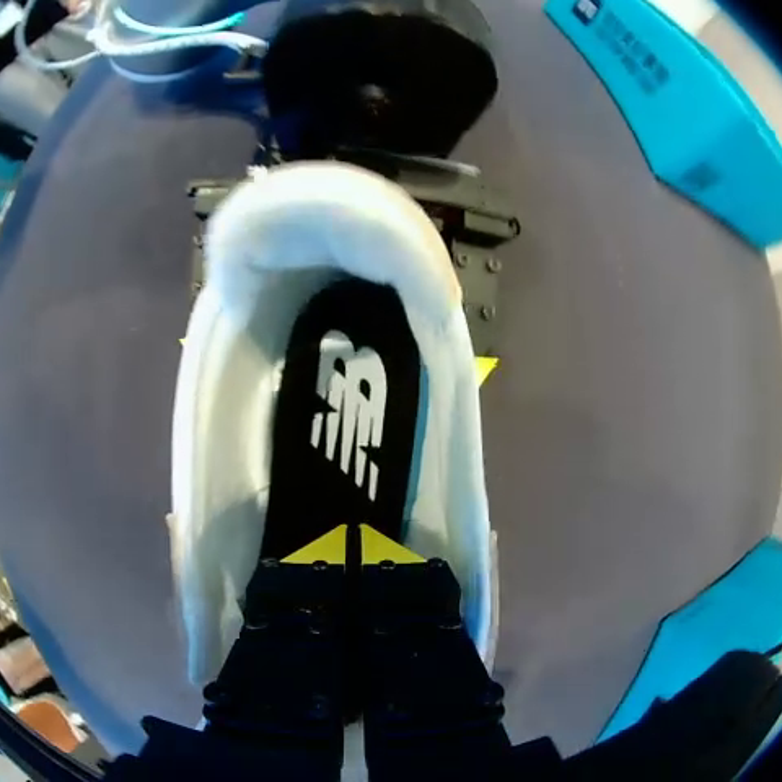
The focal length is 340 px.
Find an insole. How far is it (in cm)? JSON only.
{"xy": [349, 395], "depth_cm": 12.4}
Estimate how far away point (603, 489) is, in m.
0.168
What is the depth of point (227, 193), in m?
0.109
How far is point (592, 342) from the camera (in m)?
0.169
